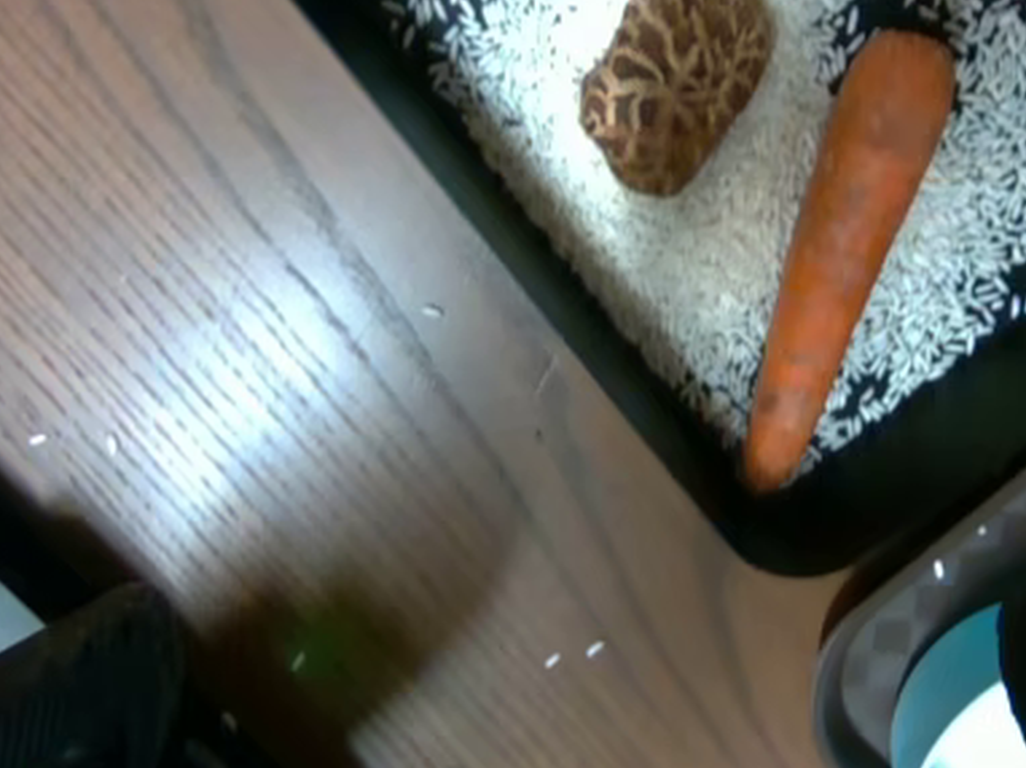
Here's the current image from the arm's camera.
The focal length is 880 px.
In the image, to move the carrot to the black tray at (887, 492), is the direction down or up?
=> Down
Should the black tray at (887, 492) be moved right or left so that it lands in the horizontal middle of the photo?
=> Left
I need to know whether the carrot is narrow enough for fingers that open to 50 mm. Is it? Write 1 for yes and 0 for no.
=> 1
